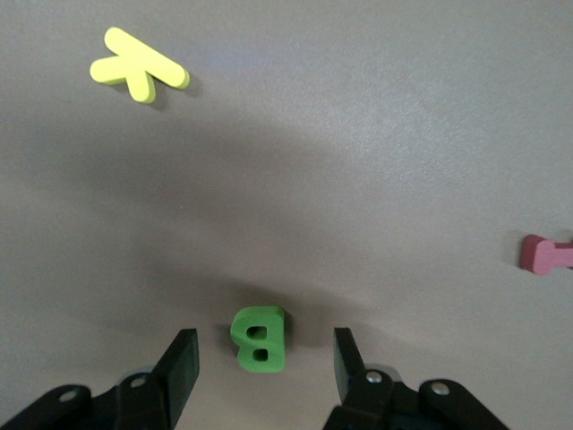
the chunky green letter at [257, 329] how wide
24 mm

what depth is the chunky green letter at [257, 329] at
165 mm

